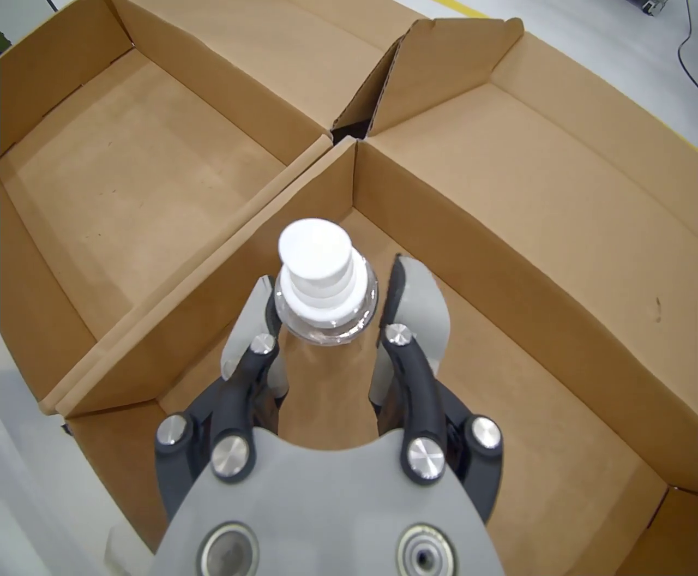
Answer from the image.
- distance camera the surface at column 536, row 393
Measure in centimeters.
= 16.9
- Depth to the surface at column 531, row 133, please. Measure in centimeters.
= 20.4
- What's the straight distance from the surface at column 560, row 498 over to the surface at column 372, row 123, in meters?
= 0.264
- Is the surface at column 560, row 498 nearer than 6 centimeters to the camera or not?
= No.
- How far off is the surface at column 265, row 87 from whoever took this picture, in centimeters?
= 16.3
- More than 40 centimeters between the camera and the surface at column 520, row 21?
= No.
